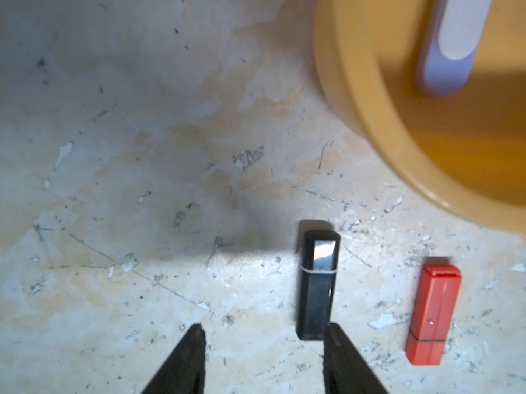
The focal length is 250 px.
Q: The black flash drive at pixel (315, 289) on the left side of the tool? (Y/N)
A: N
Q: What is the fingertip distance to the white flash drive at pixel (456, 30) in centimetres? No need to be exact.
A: about 13 centimeters
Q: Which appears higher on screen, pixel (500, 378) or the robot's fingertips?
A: the robot's fingertips
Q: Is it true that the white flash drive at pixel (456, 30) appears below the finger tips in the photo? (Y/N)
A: N
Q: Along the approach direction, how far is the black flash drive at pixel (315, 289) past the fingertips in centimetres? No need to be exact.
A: about 3 centimeters
